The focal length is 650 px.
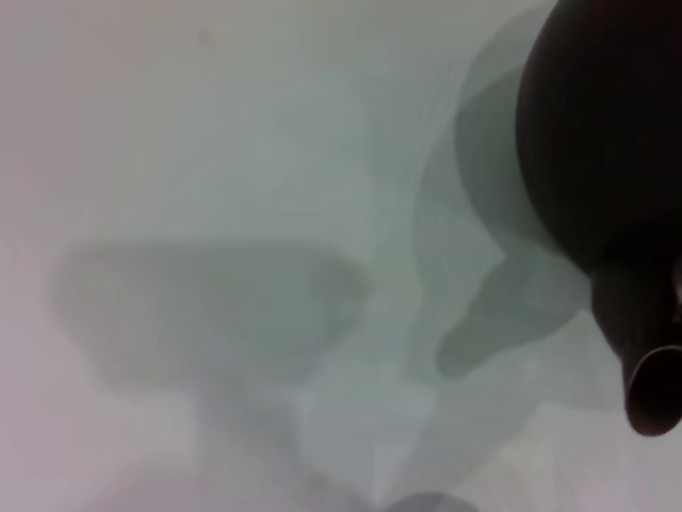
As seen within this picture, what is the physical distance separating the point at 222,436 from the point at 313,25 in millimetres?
157

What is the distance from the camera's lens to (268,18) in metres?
0.25

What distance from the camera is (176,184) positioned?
0.23 m

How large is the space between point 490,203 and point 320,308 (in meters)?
0.07

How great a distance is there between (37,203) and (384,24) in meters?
0.14

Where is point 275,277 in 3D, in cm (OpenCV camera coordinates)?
(-2.0, 0.7, 22.6)

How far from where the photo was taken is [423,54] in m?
0.25

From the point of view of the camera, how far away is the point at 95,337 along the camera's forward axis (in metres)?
0.22

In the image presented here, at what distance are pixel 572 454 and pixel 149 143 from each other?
7.12 inches

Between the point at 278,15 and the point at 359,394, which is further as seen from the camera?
the point at 278,15

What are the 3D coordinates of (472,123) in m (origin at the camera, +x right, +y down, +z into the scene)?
(0.052, -0.051, 0.243)

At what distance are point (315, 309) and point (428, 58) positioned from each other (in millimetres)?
107

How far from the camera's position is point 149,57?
24.9 centimetres

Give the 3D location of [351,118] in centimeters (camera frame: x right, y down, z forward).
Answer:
(0.6, -5.2, 24.3)

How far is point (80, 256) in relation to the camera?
0.23 metres

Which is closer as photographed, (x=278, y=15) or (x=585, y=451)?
(x=585, y=451)

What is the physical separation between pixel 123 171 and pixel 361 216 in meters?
0.09

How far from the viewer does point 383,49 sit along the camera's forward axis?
25.1 centimetres

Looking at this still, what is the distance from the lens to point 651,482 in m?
0.21

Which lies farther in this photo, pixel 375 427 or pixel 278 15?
pixel 278 15

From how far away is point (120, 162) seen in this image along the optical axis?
0.24 metres
